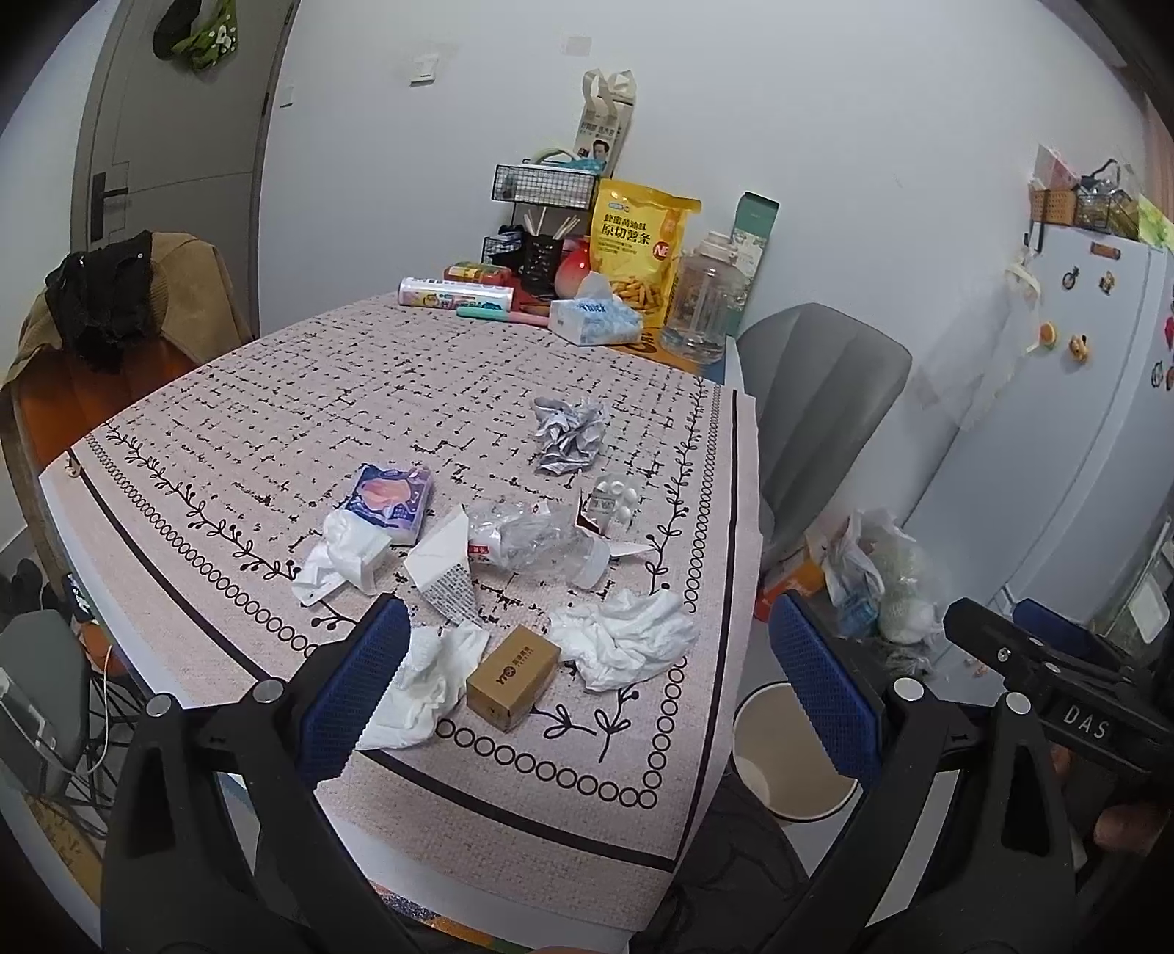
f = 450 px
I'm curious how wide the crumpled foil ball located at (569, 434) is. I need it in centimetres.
6 centimetres
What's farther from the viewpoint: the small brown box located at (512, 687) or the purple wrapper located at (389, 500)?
the purple wrapper
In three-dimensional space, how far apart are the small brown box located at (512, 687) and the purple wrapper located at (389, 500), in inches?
6 inches
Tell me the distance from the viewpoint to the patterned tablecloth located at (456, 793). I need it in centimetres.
17 centimetres
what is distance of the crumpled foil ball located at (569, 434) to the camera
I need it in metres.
0.39 metres
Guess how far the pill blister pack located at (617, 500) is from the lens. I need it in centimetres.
34 centimetres
